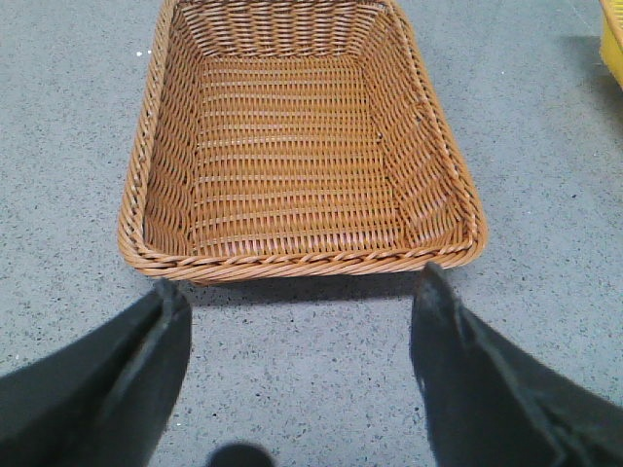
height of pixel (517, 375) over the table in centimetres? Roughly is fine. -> Its height is 24 centimetres.
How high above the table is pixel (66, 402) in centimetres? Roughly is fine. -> Its height is 25 centimetres.
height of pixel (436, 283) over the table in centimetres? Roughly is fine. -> It's 23 centimetres up.
